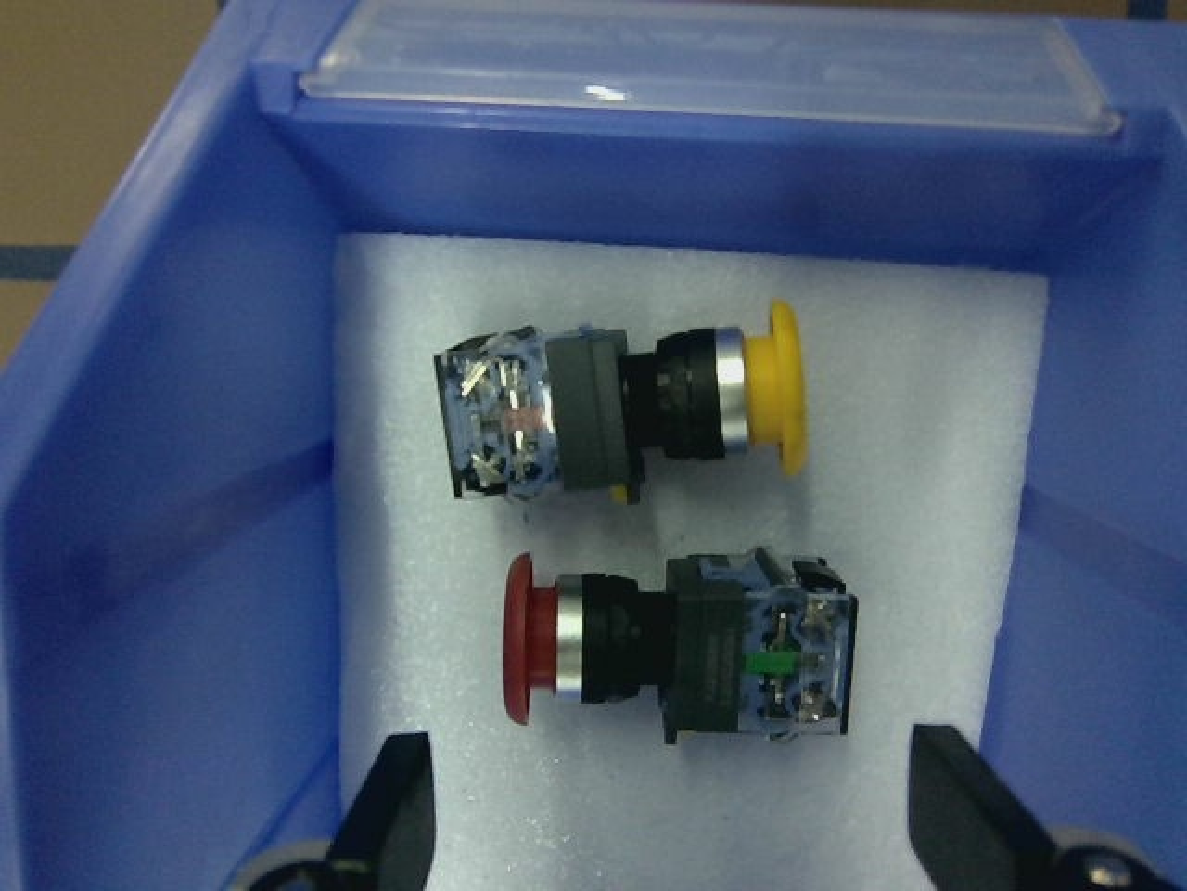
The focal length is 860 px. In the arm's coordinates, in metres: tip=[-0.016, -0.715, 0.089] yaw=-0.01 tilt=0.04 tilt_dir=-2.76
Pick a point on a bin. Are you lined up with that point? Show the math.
Bin: pixel (171, 598)
Where the gripper would land: (660, 683)
Error right in the image ~ -0.088 m
Error up in the image ~ 0.033 m
Image right, in the arm's axes = (cos(yaw), sin(yaw)) = (cos(-0.01), sin(-0.01)) = (1.000, -0.010)
Image up, in the arm's axes = (-sin(yaw), cos(yaw)) = (0.010, 1.000)
Move = error right * image right + error up * image up = -0.088 * (1.000, -0.010) + 0.033 * (0.010, 1.000) = (-0.088, 0.034) m
Target = tip + move = (-0.016, -0.715) + (-0.088, 0.034) = (-0.104, -0.681) m
Distance to move = sqrt((-0.088)**2 + 0.034**2) = 0.094 m
Lined up (within 0.02 m)? 0.094 >= 0.02, so no
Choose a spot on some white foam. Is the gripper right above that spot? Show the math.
White foam: pixel (920, 353)
Where the gripper would land: (660, 683)
Error right in the image ~ 0.065 m
Error up in the image ~ 0.073 m
Image right, in the arm's axes = (cos(yaw), sin(yaw)) = (cos(-0.01), sin(-0.01)) = (1.000, -0.010)
Image up, in the arm's axes = (-sin(yaw), cos(yaw)) = (0.010, 1.000)
Move = error right * image right + error up * image up = 0.065 * (1.000, -0.010) + 0.073 * (0.010, 1.000) = (0.066, 0.072) m
Target = tip + move = (-0.016, -0.715) + (0.066, 0.072) = (0.050, -0.643) m
Distance to move = sqrt(0.066**2 + 0.072**2) = 0.098 m
Lined up (within 0.02 m)? 0.098 >= 0.02, so no
